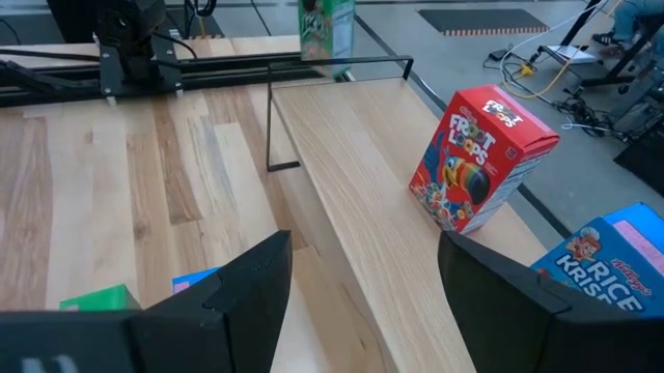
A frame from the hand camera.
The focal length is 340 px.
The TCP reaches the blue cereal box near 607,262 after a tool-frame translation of 14.9 centimetres right, 5.4 centimetres down and 7.2 centimetres forward.
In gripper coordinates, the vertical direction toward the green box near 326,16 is up.
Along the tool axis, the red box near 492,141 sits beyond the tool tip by 14.4 centimetres.
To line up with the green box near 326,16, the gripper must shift left.
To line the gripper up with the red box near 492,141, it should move 10.3 centimetres right and 0.2 centimetres up.
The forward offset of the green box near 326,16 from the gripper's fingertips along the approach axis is 40.8 centimetres.
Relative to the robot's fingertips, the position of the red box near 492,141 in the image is higher.
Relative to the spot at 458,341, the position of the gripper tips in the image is higher.
